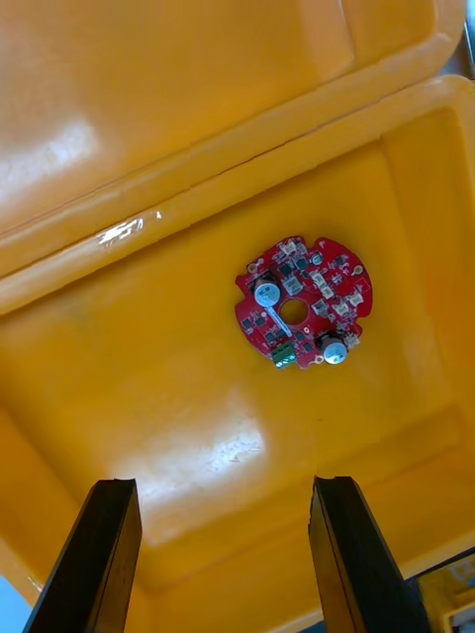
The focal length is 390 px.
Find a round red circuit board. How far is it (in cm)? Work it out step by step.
Location: (316, 288)
Opposite edges: (237, 302), (372, 302)
Size in the image = 372 - 237 = 135 px
True size ≈ 9.0 cm
Distance from the camera = focal length * true size / size in the image = 390 * 9.0 / 135 = 26.0 cm
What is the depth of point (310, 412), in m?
0.297
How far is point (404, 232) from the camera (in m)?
0.266
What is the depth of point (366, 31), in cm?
21.6
